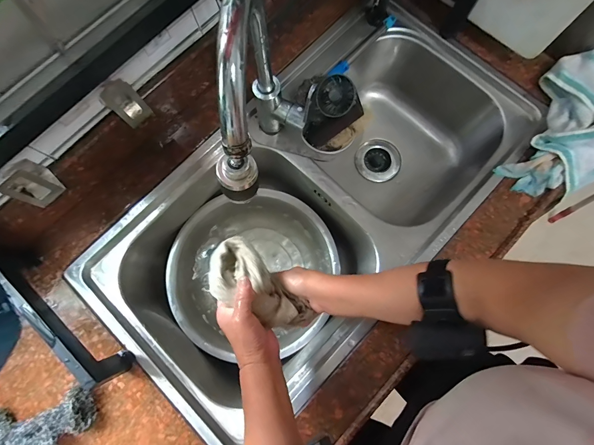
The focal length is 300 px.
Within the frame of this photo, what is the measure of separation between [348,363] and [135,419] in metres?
0.33

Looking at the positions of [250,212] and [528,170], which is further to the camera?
[250,212]

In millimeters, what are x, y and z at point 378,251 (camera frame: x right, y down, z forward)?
(141, 51, 516)

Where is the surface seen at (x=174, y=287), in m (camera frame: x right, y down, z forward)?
(-0.243, 0.128, 0.589)

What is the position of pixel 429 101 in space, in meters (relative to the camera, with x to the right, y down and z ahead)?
(0.301, -0.275, 0.678)

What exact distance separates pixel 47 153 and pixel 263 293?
1.216ft

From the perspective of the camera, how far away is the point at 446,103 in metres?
0.65

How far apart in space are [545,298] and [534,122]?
0.44m

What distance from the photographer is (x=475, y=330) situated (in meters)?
0.30

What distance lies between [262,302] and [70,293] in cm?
33.9

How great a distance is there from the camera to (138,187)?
20.71 inches

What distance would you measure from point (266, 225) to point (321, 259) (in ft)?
0.49

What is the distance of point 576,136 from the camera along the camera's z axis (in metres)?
0.47

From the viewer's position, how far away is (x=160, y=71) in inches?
18.76

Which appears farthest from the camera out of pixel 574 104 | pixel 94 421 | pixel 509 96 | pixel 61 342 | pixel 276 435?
pixel 509 96

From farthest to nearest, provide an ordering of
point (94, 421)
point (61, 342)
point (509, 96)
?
point (509, 96) > point (94, 421) > point (61, 342)

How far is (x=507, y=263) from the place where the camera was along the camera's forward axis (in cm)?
29.6

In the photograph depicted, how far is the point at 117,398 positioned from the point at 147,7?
562 mm

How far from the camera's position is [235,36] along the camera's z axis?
231 millimetres

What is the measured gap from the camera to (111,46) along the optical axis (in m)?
0.39

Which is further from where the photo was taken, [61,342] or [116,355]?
[116,355]

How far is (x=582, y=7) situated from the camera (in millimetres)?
436
